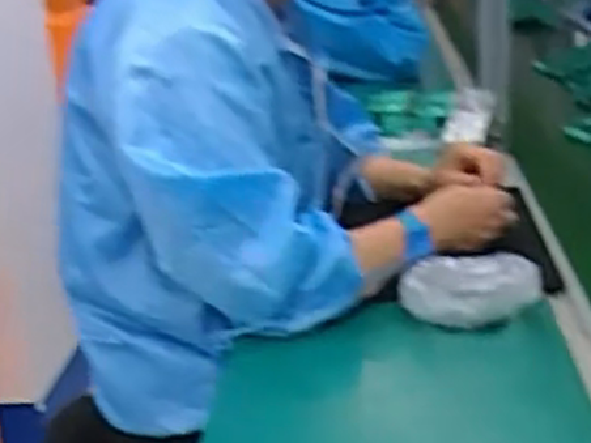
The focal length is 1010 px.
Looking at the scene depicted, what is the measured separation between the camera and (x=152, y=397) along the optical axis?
1.03 meters

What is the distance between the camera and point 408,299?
0.92 m

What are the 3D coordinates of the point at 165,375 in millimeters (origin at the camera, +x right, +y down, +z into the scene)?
(-123, 152, 1012)

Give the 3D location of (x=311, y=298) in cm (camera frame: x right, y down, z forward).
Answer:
(1.7, 6.9, 90.3)

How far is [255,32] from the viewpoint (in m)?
0.93

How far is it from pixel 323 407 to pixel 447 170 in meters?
0.34

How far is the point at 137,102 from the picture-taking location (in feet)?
3.05

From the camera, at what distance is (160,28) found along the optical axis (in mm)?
944

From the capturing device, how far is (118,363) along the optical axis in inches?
40.82

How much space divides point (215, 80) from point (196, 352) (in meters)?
0.26

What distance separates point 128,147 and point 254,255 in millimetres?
143

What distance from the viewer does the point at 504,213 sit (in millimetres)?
1050

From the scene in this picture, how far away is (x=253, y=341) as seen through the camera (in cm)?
93.1

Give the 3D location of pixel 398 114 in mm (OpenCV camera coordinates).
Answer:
(169, -172, 1638)

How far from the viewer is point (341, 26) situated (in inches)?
74.26

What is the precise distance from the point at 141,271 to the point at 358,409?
0.804 feet
